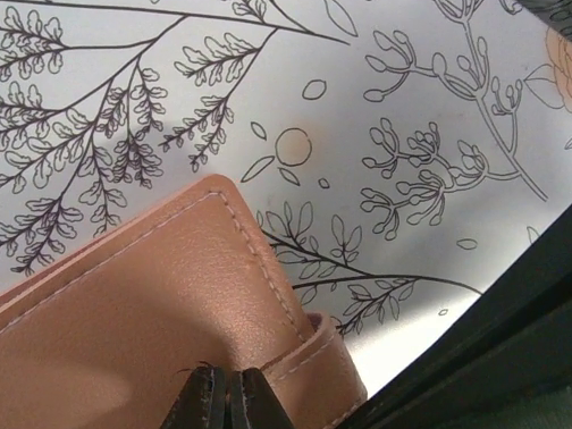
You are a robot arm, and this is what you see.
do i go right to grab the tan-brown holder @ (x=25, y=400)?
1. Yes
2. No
2
